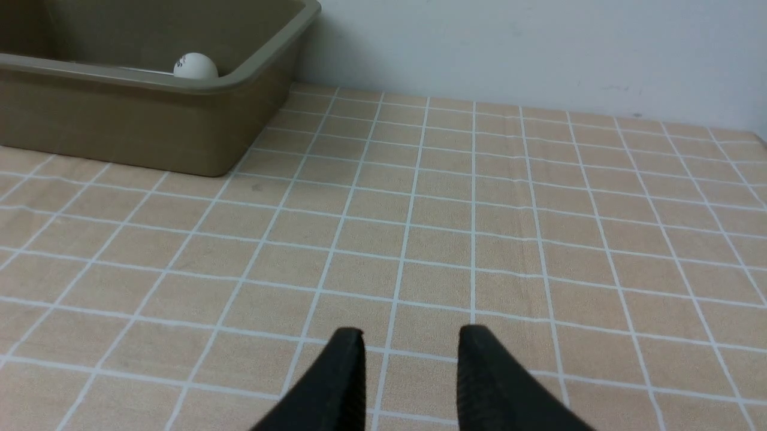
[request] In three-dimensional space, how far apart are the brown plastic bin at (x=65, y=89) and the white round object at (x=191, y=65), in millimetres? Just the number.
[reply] 147
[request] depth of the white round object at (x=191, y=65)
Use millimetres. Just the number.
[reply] 504
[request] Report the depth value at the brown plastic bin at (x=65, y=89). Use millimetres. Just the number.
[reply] 373
